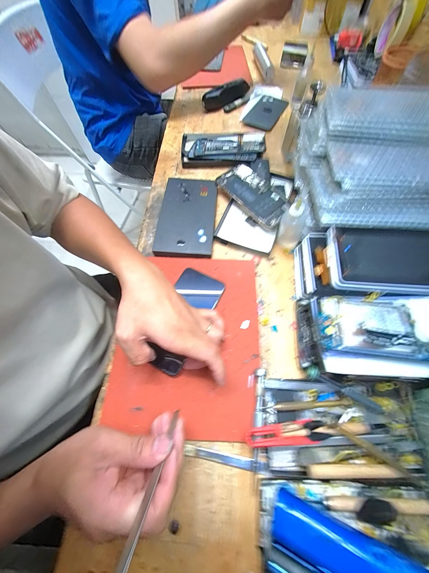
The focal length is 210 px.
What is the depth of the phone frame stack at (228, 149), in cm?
46.3
